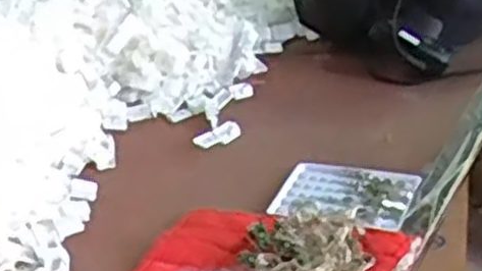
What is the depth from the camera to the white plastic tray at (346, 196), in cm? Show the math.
Edges: (280, 186), (411, 205)
True size across the line of sight: about 12.9 cm
Size in pixels = sqrt((411 - 280)^2 + (205 - 186)^2) = 132 px
Focal length: about 780 px
Depth = focal length * true size / size in pixels = 780 * 12.9 / 132 = 76.2 cm
